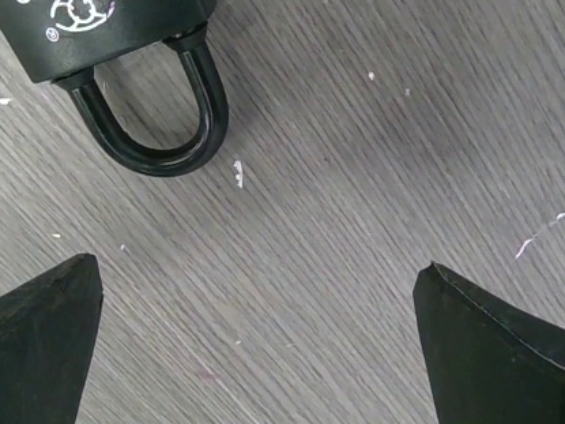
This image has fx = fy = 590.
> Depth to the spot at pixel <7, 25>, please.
about 14.5 centimetres
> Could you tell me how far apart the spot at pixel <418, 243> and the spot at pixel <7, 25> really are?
about 13.8 centimetres
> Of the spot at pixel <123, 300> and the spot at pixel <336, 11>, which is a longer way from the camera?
the spot at pixel <123, 300>
